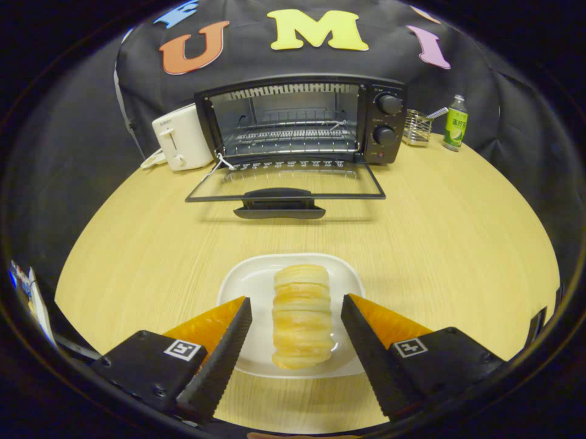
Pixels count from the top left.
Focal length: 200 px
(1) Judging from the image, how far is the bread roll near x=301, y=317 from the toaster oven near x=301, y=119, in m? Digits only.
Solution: 0.485
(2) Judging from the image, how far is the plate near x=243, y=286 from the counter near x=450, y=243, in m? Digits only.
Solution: 0.261
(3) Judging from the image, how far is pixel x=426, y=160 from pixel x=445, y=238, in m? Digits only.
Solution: 0.247
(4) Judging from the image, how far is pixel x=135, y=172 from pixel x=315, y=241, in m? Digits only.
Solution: 0.634
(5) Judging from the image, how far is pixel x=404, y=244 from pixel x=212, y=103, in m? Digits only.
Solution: 0.363
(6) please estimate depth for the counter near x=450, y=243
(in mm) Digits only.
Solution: 200
